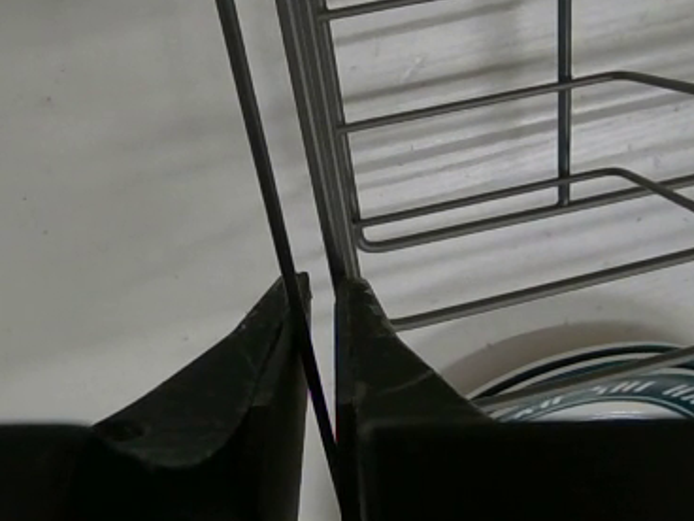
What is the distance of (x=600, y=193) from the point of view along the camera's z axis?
0.249m

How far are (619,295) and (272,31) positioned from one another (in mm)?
164

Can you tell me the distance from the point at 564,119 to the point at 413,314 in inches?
3.32

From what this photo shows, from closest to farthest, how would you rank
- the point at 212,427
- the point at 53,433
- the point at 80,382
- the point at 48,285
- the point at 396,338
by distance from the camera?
1. the point at 53,433
2. the point at 212,427
3. the point at 396,338
4. the point at 48,285
5. the point at 80,382

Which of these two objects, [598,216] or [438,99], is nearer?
[438,99]

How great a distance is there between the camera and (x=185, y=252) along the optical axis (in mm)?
231

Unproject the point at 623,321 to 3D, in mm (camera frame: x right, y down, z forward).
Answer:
(106, 23, 285)

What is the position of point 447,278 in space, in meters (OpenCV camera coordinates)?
(0.035, 0.006, 0.256)

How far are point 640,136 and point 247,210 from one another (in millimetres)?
129

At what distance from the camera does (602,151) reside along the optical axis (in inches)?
9.41

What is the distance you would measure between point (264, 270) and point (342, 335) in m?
0.134

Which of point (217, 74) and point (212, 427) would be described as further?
point (217, 74)

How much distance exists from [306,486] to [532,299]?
0.575 feet

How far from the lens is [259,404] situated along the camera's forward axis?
0.084 meters

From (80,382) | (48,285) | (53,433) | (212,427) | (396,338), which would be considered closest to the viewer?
(53,433)

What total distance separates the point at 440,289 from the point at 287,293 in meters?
0.135

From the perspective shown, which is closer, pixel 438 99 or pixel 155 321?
pixel 438 99

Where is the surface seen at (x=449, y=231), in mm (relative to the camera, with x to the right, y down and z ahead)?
(34, -10, 245)

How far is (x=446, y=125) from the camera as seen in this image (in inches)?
8.78

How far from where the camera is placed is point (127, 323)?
24.3cm

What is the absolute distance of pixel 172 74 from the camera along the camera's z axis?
19.8cm

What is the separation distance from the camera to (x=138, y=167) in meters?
0.212

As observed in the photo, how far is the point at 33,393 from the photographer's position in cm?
25.2
